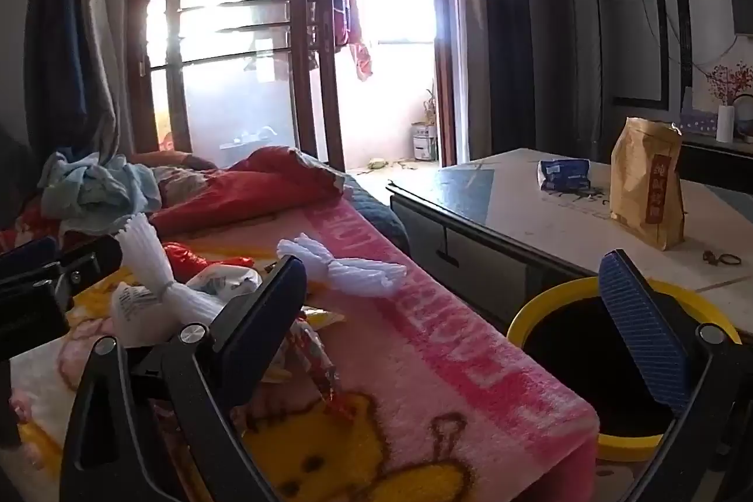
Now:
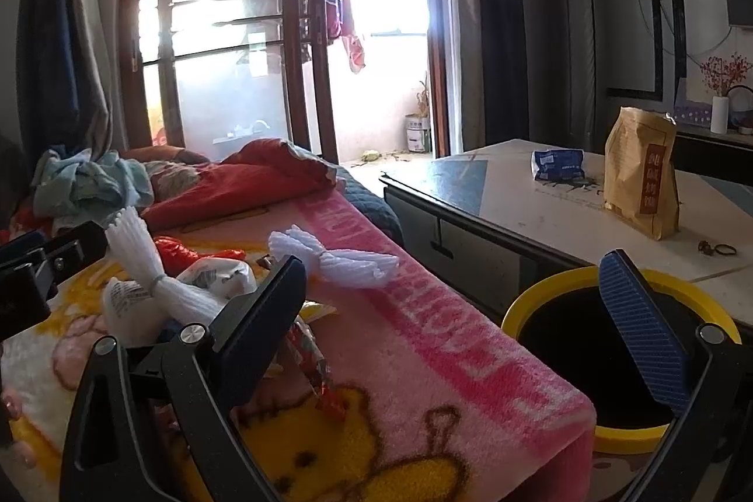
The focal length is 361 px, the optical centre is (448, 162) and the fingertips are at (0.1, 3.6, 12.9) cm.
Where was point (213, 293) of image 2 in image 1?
[221, 299]
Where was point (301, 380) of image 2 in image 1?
[310, 386]
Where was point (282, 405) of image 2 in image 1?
[290, 410]
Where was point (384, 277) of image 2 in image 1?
[392, 286]
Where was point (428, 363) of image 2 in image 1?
[435, 370]
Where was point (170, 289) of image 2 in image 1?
[180, 295]
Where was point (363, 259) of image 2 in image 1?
[372, 268]
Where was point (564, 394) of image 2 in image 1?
[568, 402]
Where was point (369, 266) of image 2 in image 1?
[377, 275]
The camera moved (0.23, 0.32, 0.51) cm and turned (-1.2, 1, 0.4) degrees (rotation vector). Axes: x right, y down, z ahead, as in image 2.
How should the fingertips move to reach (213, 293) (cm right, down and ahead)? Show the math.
In image 1: (221, 299)
Lens distortion: too large to triangulate
Depth by eye ~ 24.2 cm
Right of the camera ~ -19.8 cm
Down from the camera ~ 11.1 cm
Offset = (right, down, depth) - fingertips = (-19.8, 11.1, 24.2) - (0.1, 3.6, 12.9) = (-19.9, 7.5, 11.3) cm
If I closed now, would that point be between the fingertips? no
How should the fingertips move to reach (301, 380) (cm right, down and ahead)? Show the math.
In image 1: (310, 386)
Lens distortion: too large to triangulate
Depth by eye ~ 22.2 cm
Right of the camera ~ -11.3 cm
Down from the camera ~ 16.7 cm
Offset = (right, down, depth) - fingertips = (-11.3, 16.7, 22.2) - (0.1, 3.6, 12.9) = (-11.4, 13.1, 9.3) cm
If I closed now, would that point be between the fingertips? no
